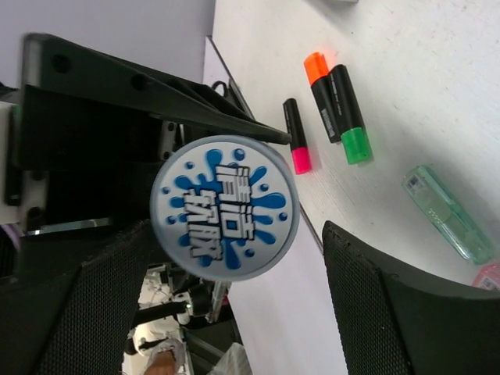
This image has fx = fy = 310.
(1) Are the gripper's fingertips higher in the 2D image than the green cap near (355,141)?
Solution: no
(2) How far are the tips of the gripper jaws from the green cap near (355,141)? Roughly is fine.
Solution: ~205 mm
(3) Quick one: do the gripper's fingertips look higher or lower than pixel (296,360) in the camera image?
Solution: higher
